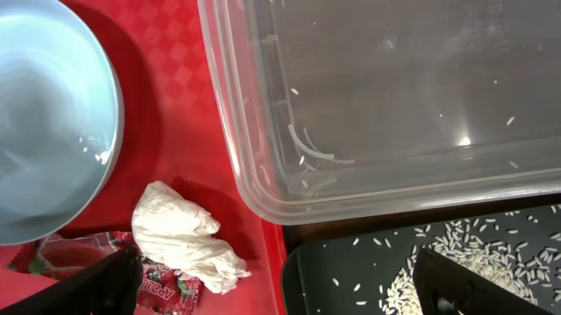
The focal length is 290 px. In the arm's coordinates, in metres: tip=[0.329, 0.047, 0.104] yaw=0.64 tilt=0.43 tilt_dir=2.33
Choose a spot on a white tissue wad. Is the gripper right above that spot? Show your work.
White tissue wad: at (173, 226)
Going straight down, the gripper lands at: (286, 207)
Error right in the picture ≈ -0.071 m
Error up in the picture ≈ -0.010 m
Picture right, in the arm's axes = (cos(yaw), sin(yaw)) = (cos(0.64), sin(0.64)) = (0.802, 0.597)
Picture up, in the arm's axes = (-sin(yaw), cos(yaw)) = (-0.597, 0.802)
Move = error right · picture right + error up · picture up = -0.071 · (0.802, 0.597) + (-0.010) · (-0.597, 0.802) = (-0.051, -0.050) m
Target = tip + move = (0.329, 0.047) + (-0.051, -0.050) = (0.278, -0.003) m
Length of the move = √((-0.051)² + (-0.050)²) = 0.071 m
Lined up (within 0.02 m)? 0.071 ≥ 0.02, so no
